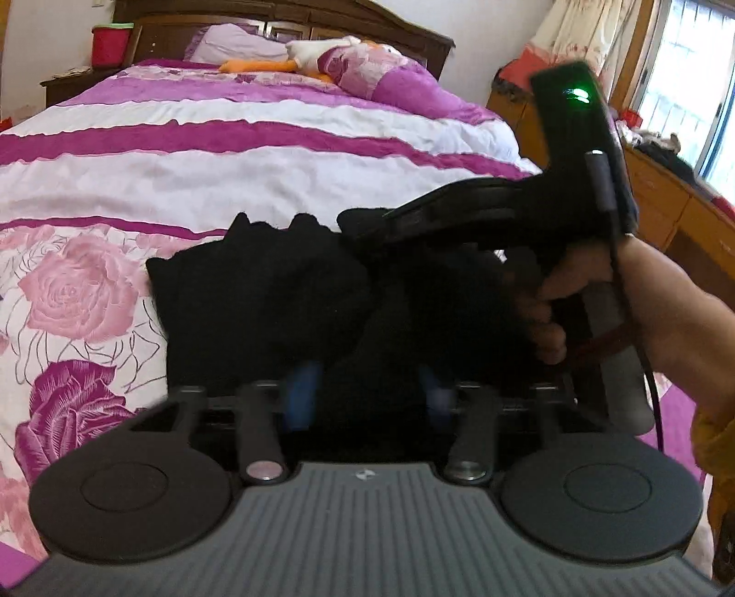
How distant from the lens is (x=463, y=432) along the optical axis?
0.243 feet

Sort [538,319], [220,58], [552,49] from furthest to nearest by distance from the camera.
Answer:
[552,49]
[220,58]
[538,319]

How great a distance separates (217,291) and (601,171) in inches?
8.77

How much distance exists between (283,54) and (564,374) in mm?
1765

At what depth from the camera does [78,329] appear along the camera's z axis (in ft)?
0.505

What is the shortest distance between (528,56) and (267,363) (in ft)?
8.788

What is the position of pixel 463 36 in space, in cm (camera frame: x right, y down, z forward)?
(66.9, -173.8, 183.7)

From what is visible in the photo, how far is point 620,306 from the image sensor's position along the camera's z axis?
13.5cm

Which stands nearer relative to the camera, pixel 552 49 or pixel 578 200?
pixel 578 200

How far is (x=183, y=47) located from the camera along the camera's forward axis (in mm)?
1288

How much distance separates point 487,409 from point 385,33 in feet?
7.466

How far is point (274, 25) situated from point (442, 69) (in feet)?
3.774

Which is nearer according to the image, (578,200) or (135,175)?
(578,200)

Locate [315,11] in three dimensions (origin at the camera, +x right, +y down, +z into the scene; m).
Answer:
(-0.293, -1.597, 1.485)

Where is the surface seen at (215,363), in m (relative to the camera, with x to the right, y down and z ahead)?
(-0.081, 0.040, 0.169)

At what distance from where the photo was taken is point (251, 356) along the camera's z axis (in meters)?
0.180

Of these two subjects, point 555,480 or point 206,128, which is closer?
point 555,480

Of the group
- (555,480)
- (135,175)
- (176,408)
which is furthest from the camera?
(135,175)

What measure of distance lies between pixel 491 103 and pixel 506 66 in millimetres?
329

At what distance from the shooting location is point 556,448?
2.39 inches

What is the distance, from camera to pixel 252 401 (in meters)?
0.089

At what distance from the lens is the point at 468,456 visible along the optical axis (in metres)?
0.064

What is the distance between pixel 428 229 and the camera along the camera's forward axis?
15.1 centimetres
